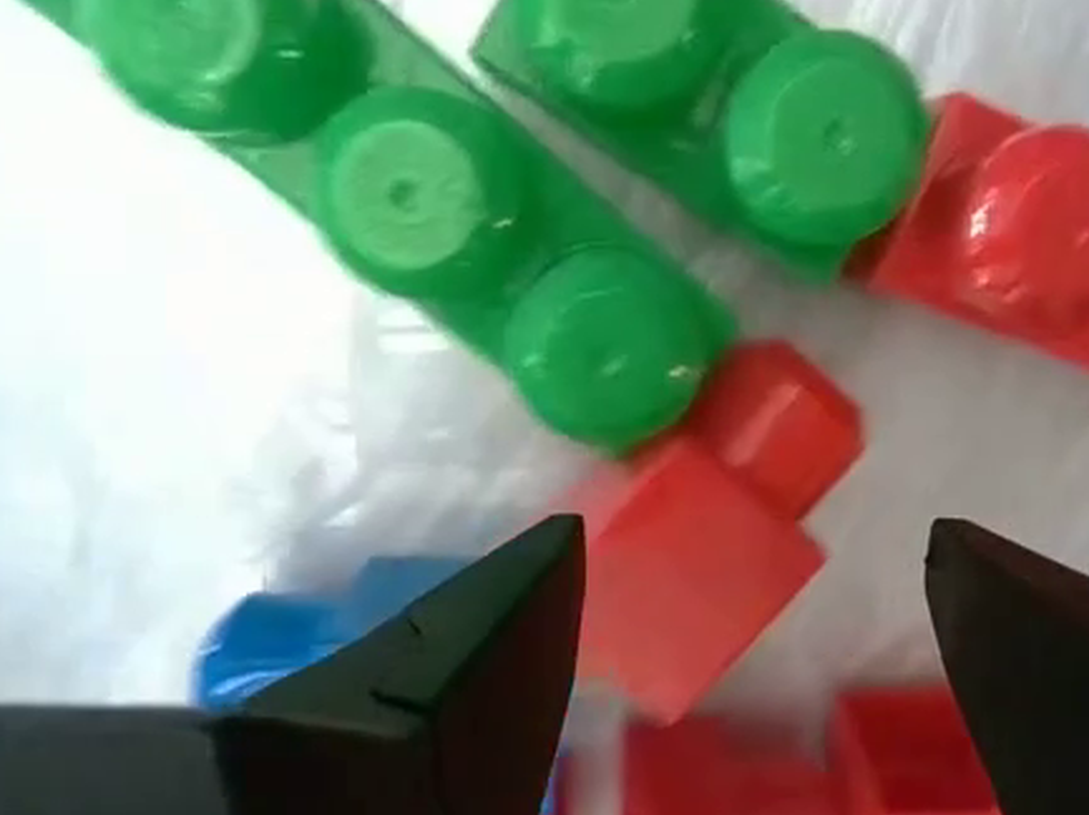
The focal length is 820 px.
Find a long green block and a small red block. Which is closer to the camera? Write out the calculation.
Long green block: at (255, 51), depth ~ 9.7 cm
Small red block: at (775, 418), depth ~ 12.0 cm
Depths: 9.7 < 12.0
Answer: long green block
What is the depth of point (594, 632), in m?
0.123
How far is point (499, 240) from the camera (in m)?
0.106
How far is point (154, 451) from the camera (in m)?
0.145
